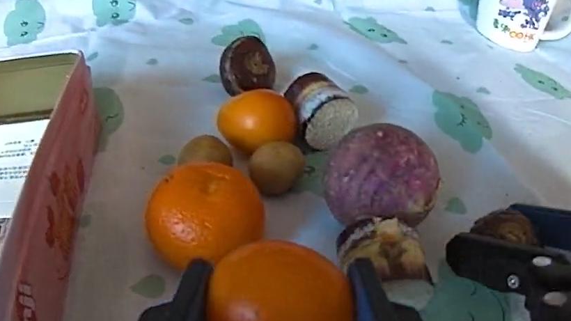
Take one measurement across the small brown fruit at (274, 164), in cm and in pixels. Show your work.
Physical size ≈ 2.3 cm
Edge pixels: (261, 147), (292, 186)
Size in pixels = √((292 − 261)² + (186 − 147)²) = 50 px
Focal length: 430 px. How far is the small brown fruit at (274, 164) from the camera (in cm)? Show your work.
Depth = focal length × physical size ÷ size in pixels = 430 × 2.3 ÷ 50 = 19.8 cm
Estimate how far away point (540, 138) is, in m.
0.261
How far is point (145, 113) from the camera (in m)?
0.246
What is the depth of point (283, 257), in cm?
10.5
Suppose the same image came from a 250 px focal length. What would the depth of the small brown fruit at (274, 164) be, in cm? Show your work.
Depth = focal length × physical size ÷ size in pixels = 250 × 2.3 ÷ 50 = 11.5 cm
